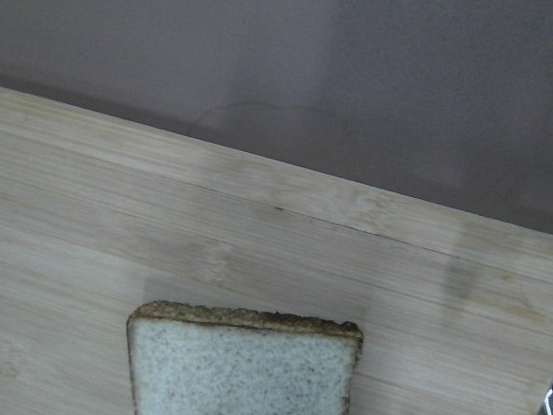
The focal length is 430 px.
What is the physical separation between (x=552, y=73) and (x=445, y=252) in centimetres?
8.9

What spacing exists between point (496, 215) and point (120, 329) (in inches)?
7.57

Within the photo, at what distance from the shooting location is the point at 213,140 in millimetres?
215

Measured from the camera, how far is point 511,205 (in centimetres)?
19.6

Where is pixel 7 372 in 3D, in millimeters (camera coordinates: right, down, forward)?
(-151, 92, 244)

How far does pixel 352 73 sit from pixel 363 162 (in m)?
0.04

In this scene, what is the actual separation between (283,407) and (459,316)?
9.0 centimetres

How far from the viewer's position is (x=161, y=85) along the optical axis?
8.44 inches

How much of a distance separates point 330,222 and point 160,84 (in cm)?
10.7

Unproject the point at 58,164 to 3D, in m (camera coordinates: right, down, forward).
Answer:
(-0.106, -0.021, 0.213)

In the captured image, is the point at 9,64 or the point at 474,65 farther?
the point at 9,64

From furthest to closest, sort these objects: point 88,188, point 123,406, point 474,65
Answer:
point 123,406 > point 88,188 > point 474,65

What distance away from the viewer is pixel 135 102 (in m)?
0.22

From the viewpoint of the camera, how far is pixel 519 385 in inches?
7.63

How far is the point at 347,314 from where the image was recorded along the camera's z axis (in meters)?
0.20

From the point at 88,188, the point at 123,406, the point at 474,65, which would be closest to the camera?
the point at 474,65

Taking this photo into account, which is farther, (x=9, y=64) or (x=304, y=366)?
(x=9, y=64)

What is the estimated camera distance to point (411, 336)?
198mm

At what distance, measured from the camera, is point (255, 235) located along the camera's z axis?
0.20 m

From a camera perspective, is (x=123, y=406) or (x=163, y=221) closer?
(x=163, y=221)

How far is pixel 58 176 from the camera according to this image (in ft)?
0.70

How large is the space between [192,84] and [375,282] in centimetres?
12.8

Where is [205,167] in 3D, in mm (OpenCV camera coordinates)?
(-33, -18, 200)
